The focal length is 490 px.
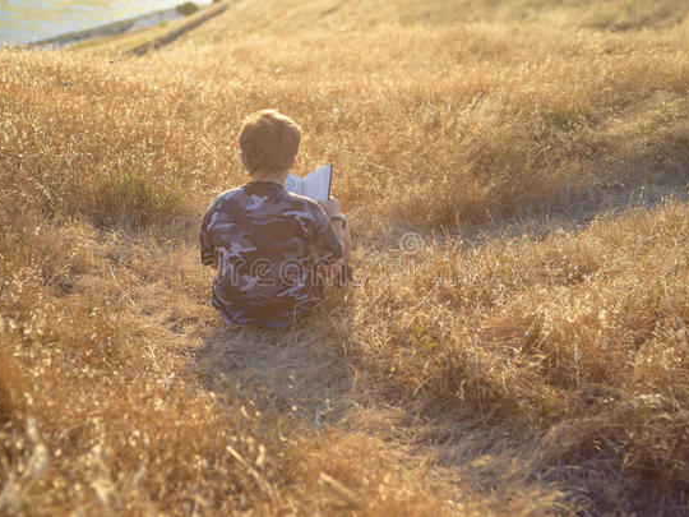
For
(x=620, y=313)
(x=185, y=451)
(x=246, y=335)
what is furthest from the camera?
(x=246, y=335)

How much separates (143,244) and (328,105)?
3.43 metres

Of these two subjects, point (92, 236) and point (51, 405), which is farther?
point (92, 236)

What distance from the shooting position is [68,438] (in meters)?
1.97

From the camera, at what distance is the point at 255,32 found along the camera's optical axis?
58.1 feet

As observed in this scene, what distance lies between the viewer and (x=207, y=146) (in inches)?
208

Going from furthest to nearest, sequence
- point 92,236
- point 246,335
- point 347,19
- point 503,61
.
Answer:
1. point 347,19
2. point 503,61
3. point 92,236
4. point 246,335

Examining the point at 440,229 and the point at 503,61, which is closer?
the point at 440,229

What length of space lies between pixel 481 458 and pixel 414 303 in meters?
1.24

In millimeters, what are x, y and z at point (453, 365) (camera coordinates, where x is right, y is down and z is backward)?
(592, 581, -2672)

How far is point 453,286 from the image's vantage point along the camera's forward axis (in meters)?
3.34

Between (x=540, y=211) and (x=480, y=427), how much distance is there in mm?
3065

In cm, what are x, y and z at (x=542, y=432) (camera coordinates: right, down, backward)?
(96, 84, -237)

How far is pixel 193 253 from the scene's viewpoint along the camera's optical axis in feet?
13.3

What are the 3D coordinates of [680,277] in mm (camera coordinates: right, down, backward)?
(2050, 117, -2988)

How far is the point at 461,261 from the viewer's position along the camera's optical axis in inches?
143

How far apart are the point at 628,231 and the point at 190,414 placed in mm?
3624

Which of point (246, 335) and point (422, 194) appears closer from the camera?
point (246, 335)

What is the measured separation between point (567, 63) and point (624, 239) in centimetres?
453

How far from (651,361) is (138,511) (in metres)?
2.33

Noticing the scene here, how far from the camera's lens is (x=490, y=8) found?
538 inches

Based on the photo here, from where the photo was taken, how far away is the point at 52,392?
212 cm

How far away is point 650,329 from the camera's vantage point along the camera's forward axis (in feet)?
8.91
